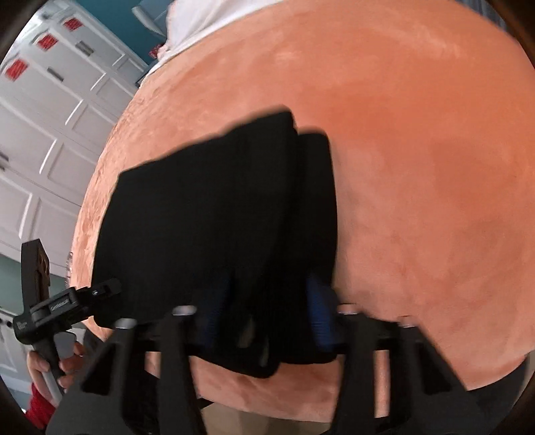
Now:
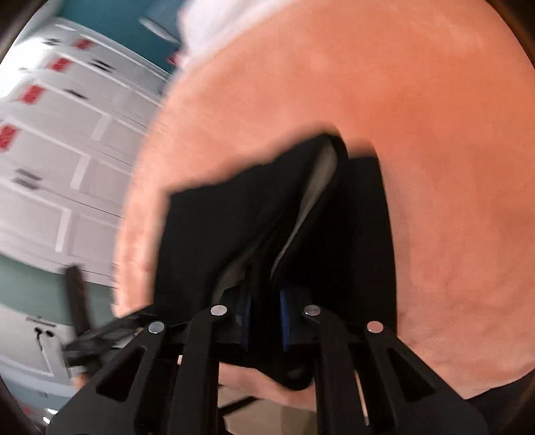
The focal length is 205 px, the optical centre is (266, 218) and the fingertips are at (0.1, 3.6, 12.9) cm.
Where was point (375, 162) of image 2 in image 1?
[325, 147]
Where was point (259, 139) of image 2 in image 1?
[217, 125]
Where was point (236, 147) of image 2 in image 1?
[193, 134]
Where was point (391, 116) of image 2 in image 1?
[348, 107]
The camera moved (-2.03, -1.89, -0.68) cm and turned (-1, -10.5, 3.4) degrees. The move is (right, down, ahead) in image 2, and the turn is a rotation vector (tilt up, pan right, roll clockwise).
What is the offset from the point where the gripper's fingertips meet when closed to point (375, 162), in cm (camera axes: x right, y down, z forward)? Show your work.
In image 1: (325, 147)
Lens distortion: noticeable, but triangulation still works here
With the camera's turn undone = (325, 147) rotated by (1, 10.5, -3.4) degrees = (364, 133)
Disparity in y = 133 - 162 = -29 px
Pixels from centre = 133 - 218 = -85 px
Depth = (focal length * move down - pixels from centre * move ahead) / disparity = (205 * (-1.89) - (-85) * (-0.68)) / (-29) = (-387.45 - 57.8) / (-29) = -445.25 / (-29) = 15.4 cm
Right of the camera ≈ 9.4 cm
Down from the camera ≈ -4.8 cm
From the fingertips = (right, down, depth) - fingertips = (9.4, -4.8, 15.4) - (0.1, 3.6, 12.9) = (9.3, -8.4, 2.5) cm
If I closed now, would that point be between the fingertips? no
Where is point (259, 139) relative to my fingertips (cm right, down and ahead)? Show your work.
In image 1: (217, 125)
Lens distortion: too large to triangulate
Depth by eye ≈ 27.3 cm
Right of the camera ≈ -0.9 cm
Down from the camera ≈ -11.2 cm
From the fingertips = (right, down, depth) - fingertips = (-0.9, -11.2, 27.3) - (0.1, 3.6, 12.9) = (-1.0, -14.8, 14.4) cm
If I closed now, would that point be between the fingertips? no
